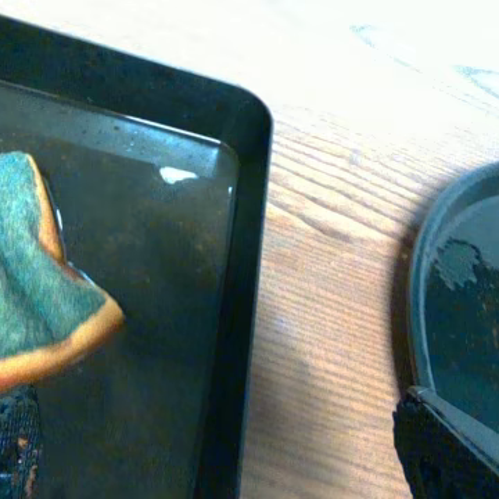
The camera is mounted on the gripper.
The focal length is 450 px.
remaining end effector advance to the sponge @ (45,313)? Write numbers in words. sixty-seven millimetres
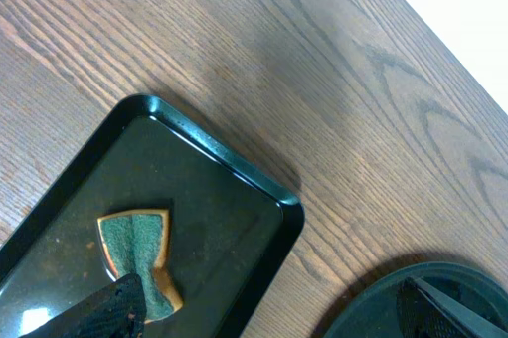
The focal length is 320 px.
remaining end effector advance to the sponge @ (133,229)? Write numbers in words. one hundred forty-two millimetres
